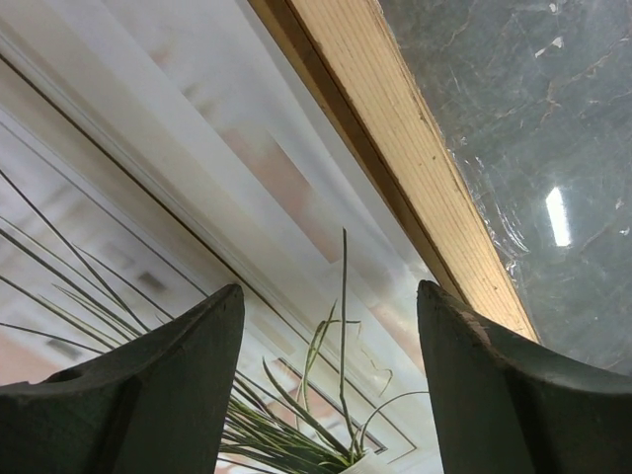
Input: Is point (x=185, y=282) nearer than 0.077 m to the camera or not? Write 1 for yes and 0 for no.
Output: 0
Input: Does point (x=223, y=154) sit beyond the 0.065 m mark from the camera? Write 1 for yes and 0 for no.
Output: 1
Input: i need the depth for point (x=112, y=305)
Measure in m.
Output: 0.148 m
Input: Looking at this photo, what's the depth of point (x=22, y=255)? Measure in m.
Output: 0.133 m
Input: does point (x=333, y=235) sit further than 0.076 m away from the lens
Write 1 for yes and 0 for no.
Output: 1
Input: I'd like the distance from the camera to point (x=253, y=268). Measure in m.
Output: 0.149 m
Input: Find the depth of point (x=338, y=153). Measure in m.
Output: 0.130 m
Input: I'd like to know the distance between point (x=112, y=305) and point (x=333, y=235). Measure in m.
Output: 0.079 m
